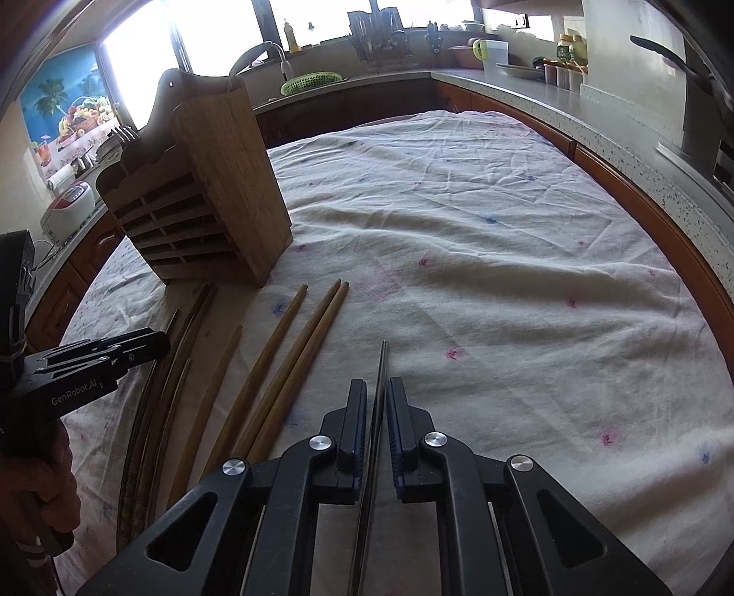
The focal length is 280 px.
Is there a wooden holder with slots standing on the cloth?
Yes, a wooden holder with slots stands on the left side of the cloth.
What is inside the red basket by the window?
The basket is green, not red.
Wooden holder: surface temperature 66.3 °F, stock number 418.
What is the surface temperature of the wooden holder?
The surface temperature of the wooden holder is 66.3 °F.
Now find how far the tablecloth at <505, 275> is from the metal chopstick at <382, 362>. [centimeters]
Roughly 8.8 cm
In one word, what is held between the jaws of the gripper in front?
Chopstick
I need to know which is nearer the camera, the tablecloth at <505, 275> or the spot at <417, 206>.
The tablecloth at <505, 275>
